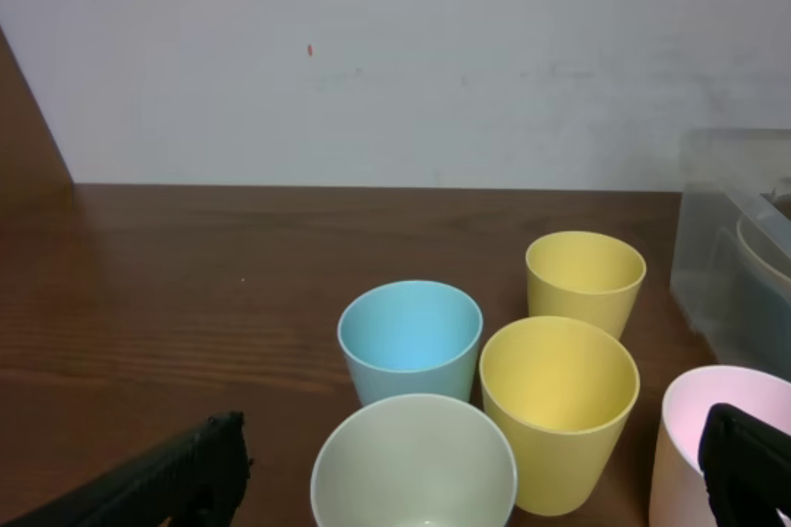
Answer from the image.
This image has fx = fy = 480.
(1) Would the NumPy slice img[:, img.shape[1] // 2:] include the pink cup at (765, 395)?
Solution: Yes
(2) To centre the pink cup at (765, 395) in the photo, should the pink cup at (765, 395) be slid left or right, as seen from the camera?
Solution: Left
